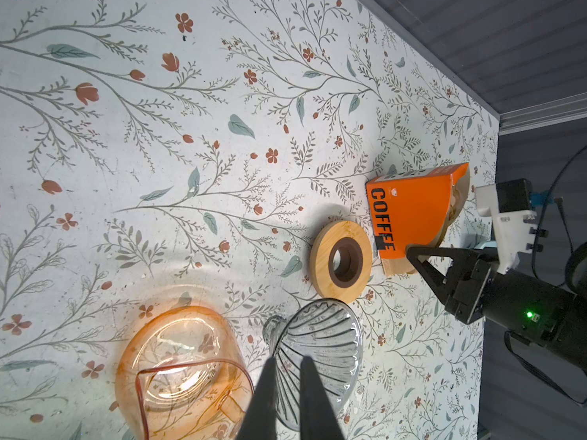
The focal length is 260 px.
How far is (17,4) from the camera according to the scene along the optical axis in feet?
0.612

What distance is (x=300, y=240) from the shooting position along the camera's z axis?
0.329m

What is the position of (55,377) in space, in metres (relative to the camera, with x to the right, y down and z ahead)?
(-0.185, 0.114, 0.201)

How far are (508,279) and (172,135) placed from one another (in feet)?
1.194

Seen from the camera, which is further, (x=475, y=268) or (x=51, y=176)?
(x=475, y=268)

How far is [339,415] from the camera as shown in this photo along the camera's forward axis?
0.372 meters

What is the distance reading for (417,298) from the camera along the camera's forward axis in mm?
473

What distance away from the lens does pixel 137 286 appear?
0.759 ft

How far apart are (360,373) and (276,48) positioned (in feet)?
1.392

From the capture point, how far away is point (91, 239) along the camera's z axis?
212mm

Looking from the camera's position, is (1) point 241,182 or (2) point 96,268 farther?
(1) point 241,182

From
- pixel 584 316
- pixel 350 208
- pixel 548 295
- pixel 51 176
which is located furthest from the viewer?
pixel 350 208

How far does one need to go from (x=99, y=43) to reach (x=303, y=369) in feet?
0.897

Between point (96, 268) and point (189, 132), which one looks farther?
point (189, 132)

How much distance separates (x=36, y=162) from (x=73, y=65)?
0.251 feet

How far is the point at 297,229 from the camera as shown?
12.84 inches

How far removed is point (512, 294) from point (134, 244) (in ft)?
1.202

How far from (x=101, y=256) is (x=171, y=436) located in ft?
0.567

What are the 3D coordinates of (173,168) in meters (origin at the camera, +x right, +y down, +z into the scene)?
(-0.112, -0.045, 0.247)

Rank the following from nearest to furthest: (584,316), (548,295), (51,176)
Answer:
(51,176)
(584,316)
(548,295)

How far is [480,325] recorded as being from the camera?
0.614m

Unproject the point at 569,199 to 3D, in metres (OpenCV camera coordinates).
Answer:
(0.611, -0.042, 0.601)

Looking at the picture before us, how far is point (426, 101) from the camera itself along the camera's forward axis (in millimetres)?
480
